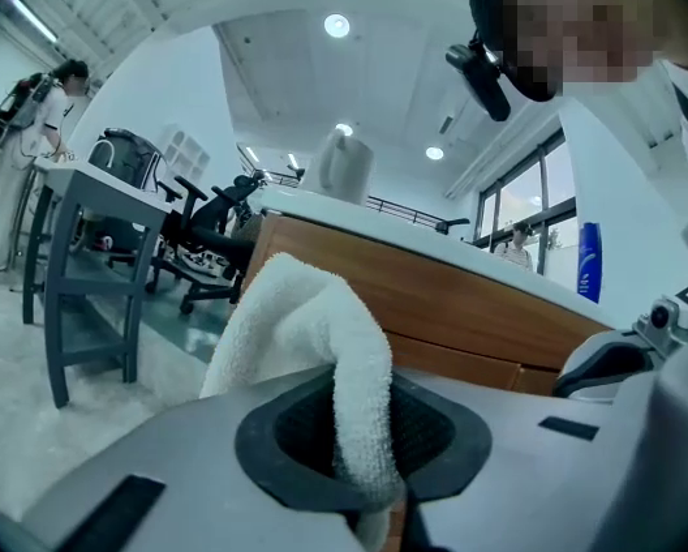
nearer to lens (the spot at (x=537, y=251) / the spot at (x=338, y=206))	the spot at (x=338, y=206)
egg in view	no
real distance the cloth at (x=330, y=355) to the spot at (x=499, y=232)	5.59 m
